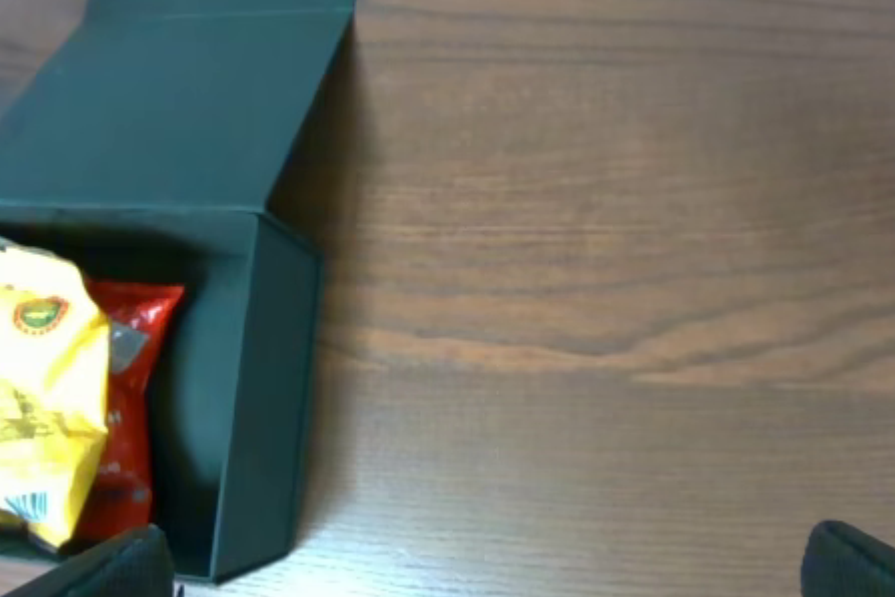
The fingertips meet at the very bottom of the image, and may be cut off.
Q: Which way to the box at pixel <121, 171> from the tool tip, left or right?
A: Left
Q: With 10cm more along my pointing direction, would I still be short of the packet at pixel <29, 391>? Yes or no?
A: Yes
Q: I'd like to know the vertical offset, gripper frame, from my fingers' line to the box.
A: Up: 0.7cm
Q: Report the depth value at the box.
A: 34.8cm
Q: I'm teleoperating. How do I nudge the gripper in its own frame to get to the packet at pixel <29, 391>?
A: Left: 23.6cm, then down: 9.5cm, then forward: 22.0cm
